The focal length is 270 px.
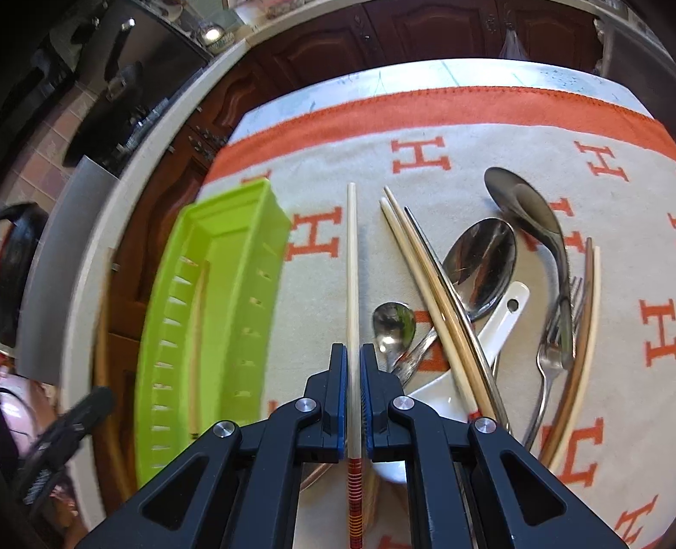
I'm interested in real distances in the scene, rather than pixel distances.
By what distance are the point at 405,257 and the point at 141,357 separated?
8.73 inches

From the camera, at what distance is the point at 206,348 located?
196mm

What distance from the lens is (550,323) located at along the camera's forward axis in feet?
0.351

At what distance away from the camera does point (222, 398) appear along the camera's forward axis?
0.121 m

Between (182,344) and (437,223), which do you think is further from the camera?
(182,344)

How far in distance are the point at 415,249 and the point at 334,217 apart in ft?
0.235

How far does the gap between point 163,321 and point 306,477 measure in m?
0.171

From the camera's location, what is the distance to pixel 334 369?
0.098 meters

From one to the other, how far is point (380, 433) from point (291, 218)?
0.179 meters

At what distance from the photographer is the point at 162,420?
0.552 feet

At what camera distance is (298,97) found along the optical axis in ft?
1.070

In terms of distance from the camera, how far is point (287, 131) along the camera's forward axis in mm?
279

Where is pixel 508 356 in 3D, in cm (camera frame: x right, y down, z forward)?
(8.9, 4.2, 11.2)

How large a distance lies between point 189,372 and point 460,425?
21.8 cm

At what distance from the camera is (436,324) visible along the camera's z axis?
0.126 meters

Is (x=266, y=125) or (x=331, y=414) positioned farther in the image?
(x=266, y=125)

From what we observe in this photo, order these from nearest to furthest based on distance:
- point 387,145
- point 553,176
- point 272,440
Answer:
point 272,440, point 553,176, point 387,145

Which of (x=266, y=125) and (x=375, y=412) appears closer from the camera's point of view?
(x=375, y=412)

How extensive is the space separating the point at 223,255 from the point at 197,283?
0.124ft

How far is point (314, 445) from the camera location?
0.063 meters

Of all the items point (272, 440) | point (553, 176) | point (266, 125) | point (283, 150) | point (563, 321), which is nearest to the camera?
point (272, 440)

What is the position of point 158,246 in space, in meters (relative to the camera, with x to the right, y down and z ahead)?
(-0.303, -0.051, 0.370)

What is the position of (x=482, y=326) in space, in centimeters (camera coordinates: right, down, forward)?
(7.3, 2.6, 11.8)
